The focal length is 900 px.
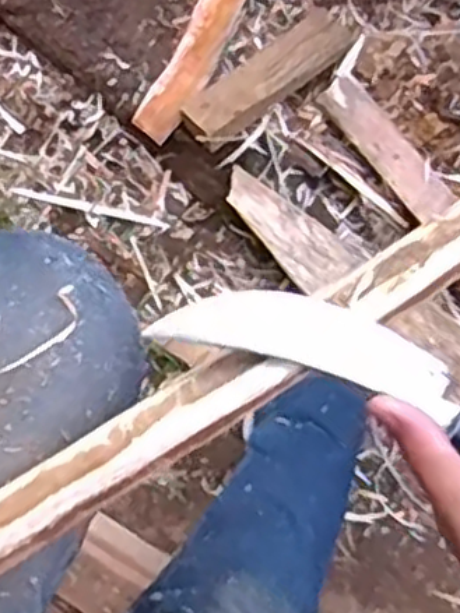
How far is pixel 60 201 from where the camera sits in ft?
3.677

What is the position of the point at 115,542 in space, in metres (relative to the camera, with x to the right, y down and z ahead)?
(-0.112, 0.228, 0.891)

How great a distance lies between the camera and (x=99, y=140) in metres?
1.100

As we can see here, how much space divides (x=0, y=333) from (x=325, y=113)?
774mm

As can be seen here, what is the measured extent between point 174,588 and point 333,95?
60.5 cm

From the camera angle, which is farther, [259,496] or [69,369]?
[259,496]

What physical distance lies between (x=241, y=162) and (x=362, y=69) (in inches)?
7.53

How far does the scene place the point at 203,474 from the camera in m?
1.067

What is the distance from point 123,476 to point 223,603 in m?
0.392

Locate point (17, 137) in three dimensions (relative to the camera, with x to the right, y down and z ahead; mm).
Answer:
(-268, -213, 1104)

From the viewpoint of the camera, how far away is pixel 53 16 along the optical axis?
3.482 feet

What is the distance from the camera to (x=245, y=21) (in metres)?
1.067

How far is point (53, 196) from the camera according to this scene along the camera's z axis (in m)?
1.119

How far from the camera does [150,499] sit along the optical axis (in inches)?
40.18

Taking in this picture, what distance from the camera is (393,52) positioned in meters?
1.079

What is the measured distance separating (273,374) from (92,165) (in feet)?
2.698

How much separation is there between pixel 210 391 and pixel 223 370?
0.033ft

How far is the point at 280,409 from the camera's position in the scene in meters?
1.015

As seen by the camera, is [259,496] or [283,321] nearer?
[283,321]

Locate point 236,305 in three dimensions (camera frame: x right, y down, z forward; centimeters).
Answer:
(0.2, -0.1, 33.3)
